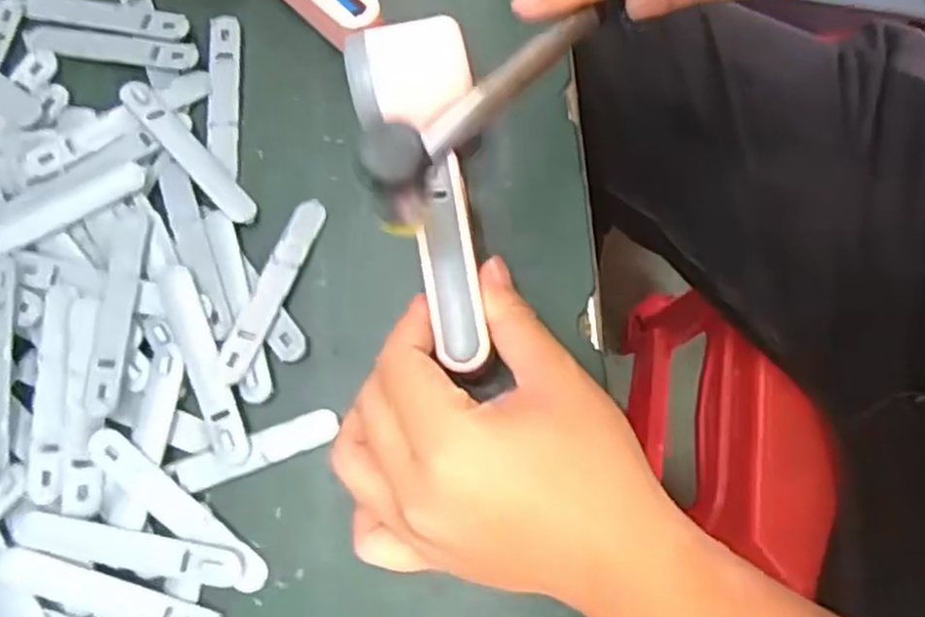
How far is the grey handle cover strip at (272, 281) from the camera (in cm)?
35.3
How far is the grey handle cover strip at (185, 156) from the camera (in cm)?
36.8
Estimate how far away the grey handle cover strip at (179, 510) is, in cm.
32.3
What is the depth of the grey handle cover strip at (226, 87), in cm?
38.4
